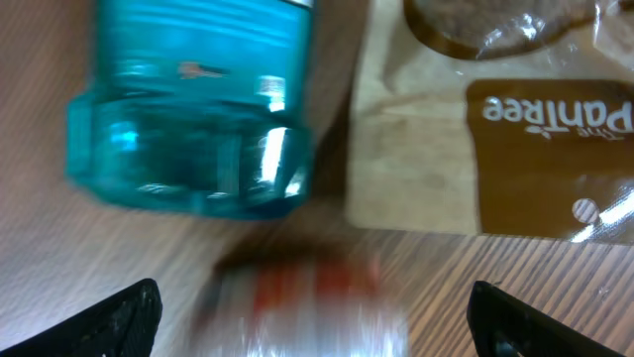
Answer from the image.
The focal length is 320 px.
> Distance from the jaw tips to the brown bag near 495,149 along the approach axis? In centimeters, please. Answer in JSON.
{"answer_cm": 4.0}
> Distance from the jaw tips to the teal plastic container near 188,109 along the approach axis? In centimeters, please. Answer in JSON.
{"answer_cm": 2.5}
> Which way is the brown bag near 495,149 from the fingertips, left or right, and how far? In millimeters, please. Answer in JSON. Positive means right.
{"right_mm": 67}
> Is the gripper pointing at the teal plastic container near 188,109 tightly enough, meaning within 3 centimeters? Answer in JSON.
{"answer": false}
